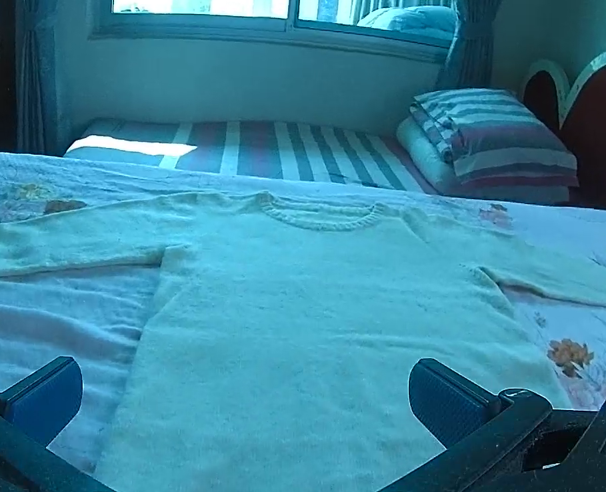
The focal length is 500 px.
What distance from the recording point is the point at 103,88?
2.042 meters

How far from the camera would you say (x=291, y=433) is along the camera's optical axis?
0.332 metres

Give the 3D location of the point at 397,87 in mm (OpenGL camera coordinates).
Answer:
(453, 735, -2224)

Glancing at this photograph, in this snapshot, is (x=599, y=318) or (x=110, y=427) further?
(x=599, y=318)

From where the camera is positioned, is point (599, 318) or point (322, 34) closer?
point (599, 318)

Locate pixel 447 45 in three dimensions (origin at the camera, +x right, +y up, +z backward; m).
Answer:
(0.716, 0.959, -2.199)

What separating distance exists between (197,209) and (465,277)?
34.6cm

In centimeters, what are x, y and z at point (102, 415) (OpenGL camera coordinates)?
(-14.0, -12.2, -31.9)

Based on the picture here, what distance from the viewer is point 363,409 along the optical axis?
0.359 m

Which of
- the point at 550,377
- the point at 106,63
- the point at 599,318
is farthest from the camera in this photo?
the point at 106,63

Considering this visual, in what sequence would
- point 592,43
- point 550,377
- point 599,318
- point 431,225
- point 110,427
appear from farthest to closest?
point 592,43 → point 431,225 → point 599,318 → point 550,377 → point 110,427

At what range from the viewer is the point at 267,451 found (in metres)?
0.314

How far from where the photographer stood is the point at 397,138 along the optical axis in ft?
7.468

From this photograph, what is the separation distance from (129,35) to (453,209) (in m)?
1.793

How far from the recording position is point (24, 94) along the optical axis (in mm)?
1850

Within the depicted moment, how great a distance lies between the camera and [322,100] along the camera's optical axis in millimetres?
2217

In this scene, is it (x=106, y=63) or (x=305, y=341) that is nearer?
(x=305, y=341)

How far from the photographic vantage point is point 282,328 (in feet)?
1.443

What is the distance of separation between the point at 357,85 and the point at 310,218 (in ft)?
5.640

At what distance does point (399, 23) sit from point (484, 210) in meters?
1.834

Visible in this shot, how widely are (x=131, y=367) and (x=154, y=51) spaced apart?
77.98 inches

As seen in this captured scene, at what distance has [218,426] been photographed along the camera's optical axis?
0.328 metres

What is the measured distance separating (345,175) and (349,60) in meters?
0.736
